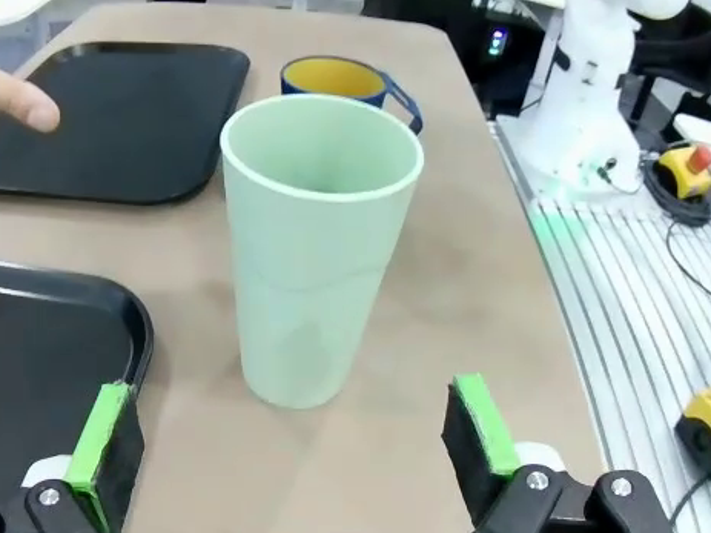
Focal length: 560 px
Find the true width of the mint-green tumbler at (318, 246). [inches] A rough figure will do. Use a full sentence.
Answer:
The mint-green tumbler at (318, 246) has a width of 3 in.
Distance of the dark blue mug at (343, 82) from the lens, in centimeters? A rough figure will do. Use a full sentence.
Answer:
The dark blue mug at (343, 82) lies at roughly 42 cm from the camera.
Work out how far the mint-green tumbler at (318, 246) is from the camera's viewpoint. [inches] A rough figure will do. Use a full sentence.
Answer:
In camera coordinates, the mint-green tumbler at (318, 246) has a depth of 9 in.
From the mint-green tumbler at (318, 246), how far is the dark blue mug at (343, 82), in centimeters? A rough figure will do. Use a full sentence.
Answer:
The distance from the mint-green tumbler at (318, 246) to the dark blue mug at (343, 82) is 24 cm.
